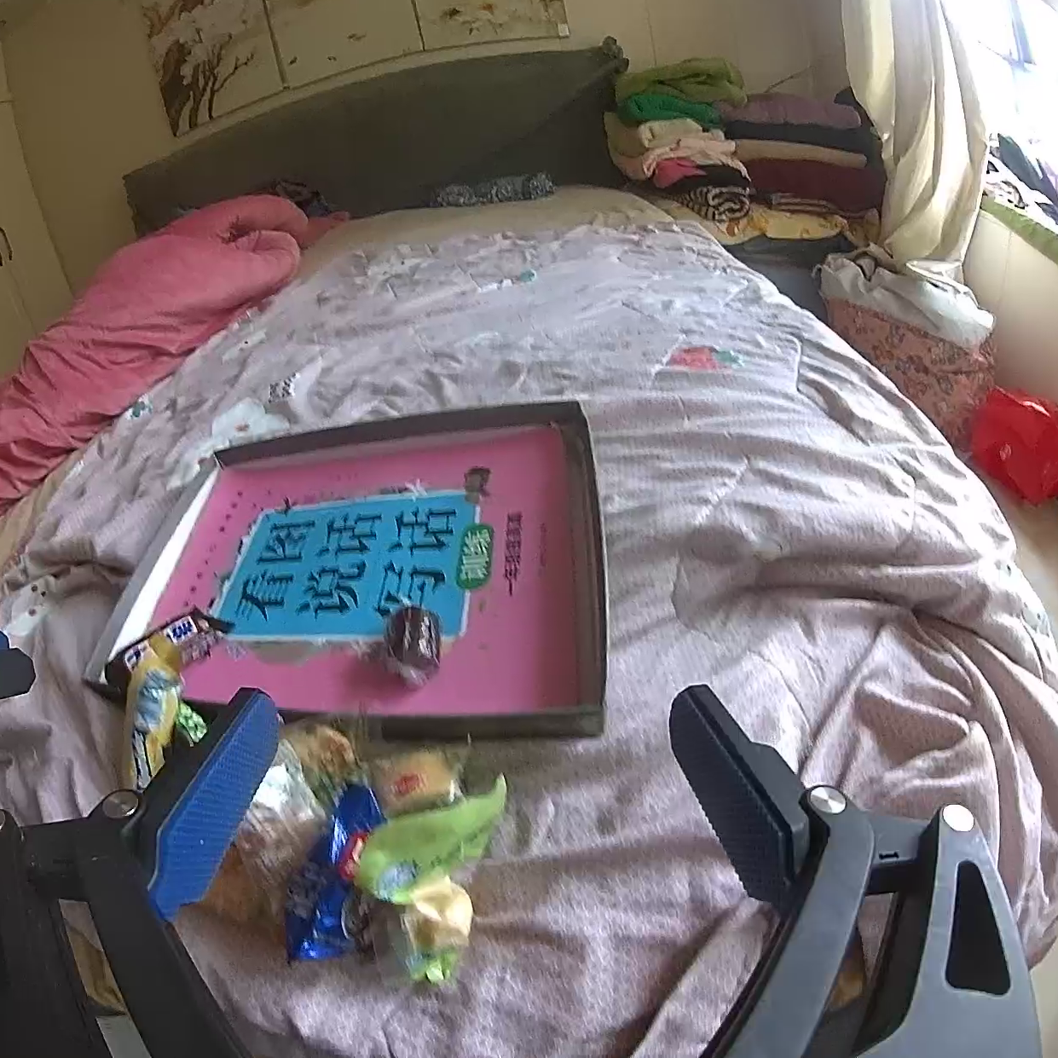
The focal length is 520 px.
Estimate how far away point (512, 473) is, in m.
0.341
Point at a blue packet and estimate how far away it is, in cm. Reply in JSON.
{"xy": [324, 910], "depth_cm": 13.8}
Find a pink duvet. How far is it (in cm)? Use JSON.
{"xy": [182, 282], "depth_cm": 68.5}
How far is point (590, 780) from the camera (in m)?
0.201
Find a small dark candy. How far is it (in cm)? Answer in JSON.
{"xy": [414, 628], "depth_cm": 24.2}
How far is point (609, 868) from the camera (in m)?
0.170
